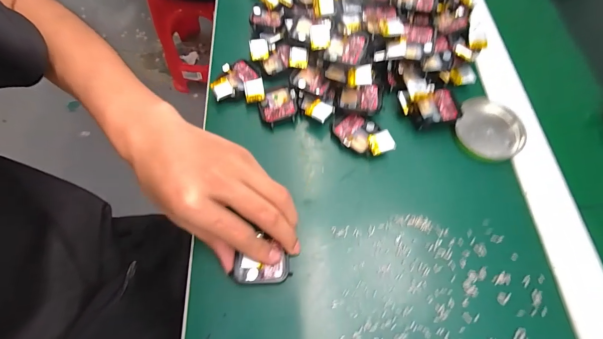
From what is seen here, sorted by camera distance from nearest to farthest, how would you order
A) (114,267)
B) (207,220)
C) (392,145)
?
(207,220)
(392,145)
(114,267)

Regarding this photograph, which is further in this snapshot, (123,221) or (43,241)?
(123,221)

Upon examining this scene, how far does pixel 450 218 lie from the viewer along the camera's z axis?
0.26 m

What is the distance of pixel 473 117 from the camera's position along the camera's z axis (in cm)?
30.3

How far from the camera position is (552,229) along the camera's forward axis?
0.26 meters

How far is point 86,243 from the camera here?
34.9 cm

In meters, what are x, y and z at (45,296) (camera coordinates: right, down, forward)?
(-0.270, 0.134, 0.318)

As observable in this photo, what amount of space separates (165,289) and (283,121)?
0.25 meters

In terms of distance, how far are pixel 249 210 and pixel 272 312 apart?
0.09 metres

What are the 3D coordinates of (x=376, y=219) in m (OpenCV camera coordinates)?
(0.065, 0.044, 0.263)

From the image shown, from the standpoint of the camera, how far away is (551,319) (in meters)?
0.23

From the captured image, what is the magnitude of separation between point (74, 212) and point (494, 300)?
1.398 feet

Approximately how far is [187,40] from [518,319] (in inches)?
54.41

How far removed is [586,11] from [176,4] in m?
1.98

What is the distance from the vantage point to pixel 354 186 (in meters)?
0.28

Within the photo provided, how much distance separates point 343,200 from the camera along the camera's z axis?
0.27 metres

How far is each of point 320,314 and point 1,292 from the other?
0.32m

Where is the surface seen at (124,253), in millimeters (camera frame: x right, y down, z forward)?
(-217, 104, 370)

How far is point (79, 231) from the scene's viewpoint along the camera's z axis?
34.5 centimetres

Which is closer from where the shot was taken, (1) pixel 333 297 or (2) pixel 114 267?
(1) pixel 333 297

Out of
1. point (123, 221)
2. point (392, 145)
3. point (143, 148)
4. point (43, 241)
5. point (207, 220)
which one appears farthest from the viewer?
point (123, 221)

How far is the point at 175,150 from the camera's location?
215 mm

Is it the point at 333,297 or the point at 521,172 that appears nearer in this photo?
the point at 333,297
